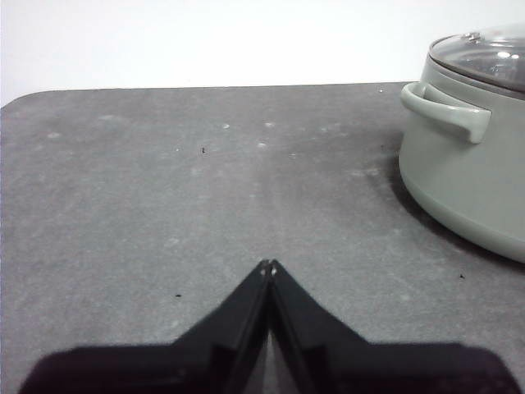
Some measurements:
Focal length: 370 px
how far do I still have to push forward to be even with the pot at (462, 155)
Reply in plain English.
The approach depth from the fingertips to the pot at (462, 155) is about 16.1cm.

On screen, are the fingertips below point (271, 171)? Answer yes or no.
Yes.

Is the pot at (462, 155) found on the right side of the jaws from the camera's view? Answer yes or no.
yes

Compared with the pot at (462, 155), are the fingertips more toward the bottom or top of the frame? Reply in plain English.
The fingertips are nearer the bottom of the frame than the pot at (462, 155).

